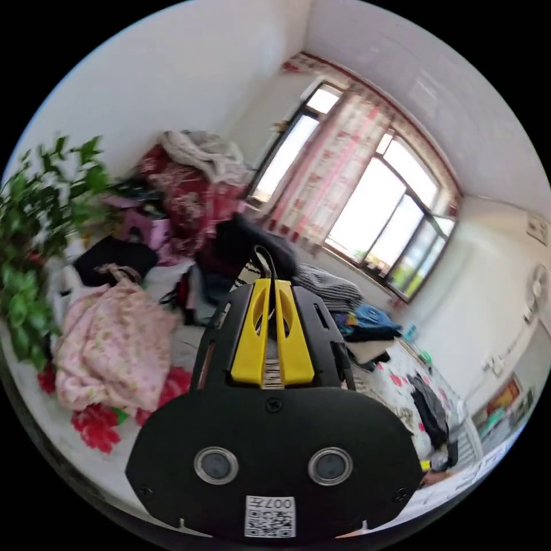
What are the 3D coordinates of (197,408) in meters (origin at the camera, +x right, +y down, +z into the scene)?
(-0.028, 0.046, 0.042)

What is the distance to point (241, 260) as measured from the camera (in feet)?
1.76

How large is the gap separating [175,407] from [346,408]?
0.06m

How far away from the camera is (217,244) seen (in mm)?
525

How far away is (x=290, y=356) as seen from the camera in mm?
69

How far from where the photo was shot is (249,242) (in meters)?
0.54

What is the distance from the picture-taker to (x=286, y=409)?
4.5 cm

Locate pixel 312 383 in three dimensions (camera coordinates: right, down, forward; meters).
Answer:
(0.015, 0.045, 0.060)

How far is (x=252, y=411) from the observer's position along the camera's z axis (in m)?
0.04

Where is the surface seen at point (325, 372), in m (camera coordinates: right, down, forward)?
(0.021, 0.040, 0.062)

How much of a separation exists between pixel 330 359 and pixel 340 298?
24.63 inches

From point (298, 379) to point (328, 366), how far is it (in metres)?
0.01

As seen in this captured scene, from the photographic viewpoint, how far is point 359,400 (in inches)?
1.77

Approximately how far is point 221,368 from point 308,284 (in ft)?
1.99

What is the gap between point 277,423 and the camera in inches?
1.59

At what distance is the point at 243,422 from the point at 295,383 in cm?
2.7

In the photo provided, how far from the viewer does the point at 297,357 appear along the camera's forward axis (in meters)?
0.07
